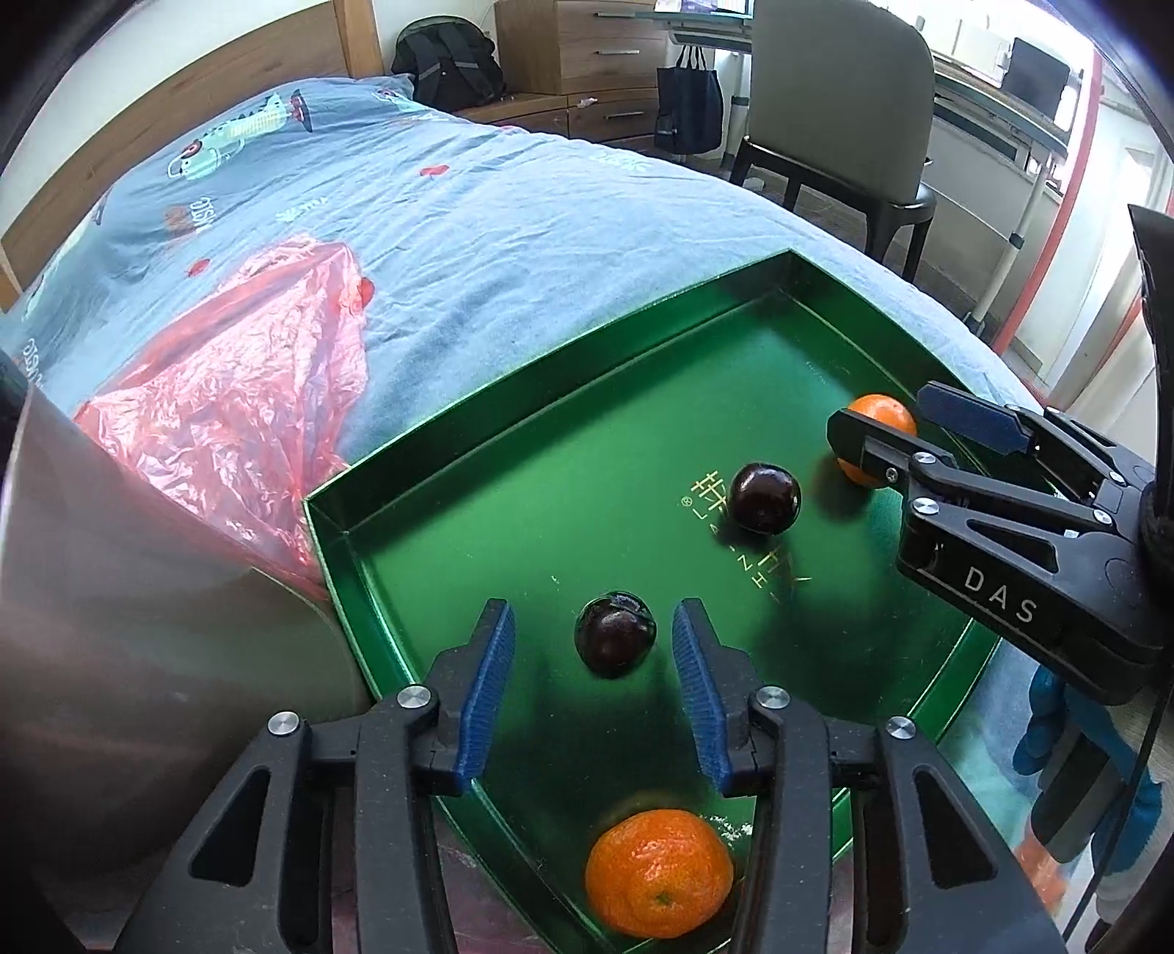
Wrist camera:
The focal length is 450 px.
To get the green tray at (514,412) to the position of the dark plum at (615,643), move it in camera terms 4 centimeters to the right, 8 centimeters down and 6 centimeters back.
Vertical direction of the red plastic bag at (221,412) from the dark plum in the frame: up
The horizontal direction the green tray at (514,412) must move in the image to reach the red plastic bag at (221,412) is left.
